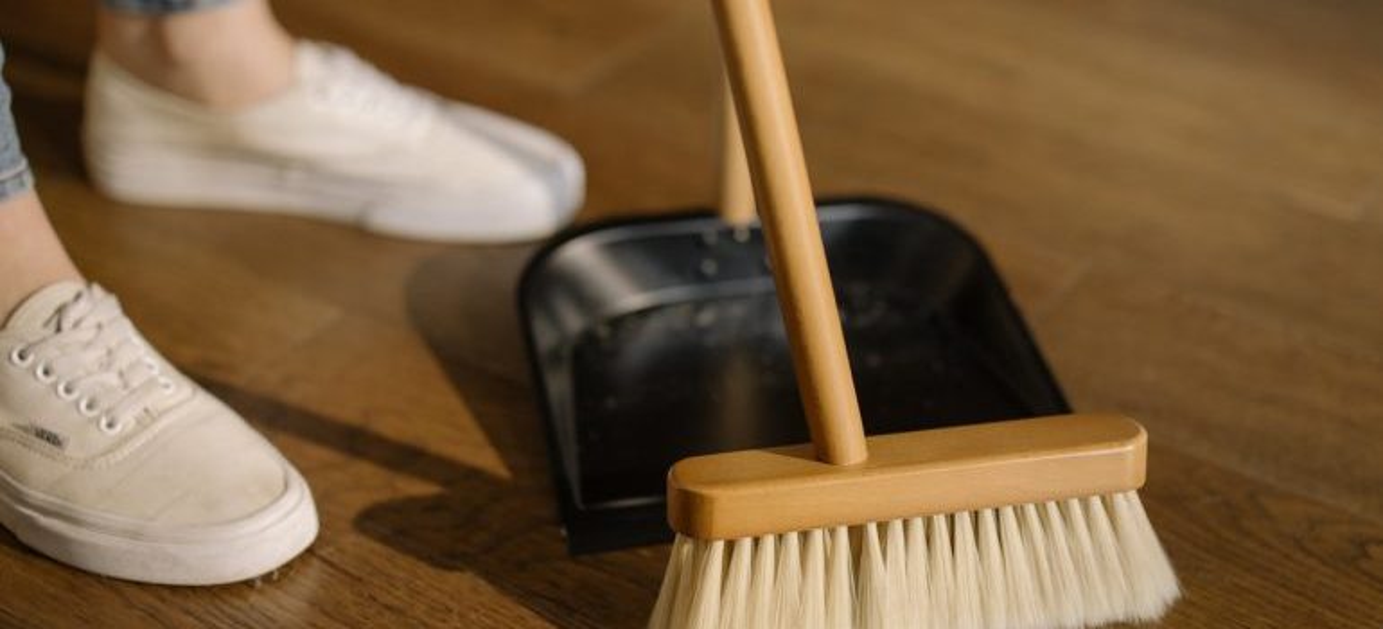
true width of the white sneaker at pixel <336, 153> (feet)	0.3
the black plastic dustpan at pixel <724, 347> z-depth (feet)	4.2
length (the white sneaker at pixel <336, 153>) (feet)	0.9
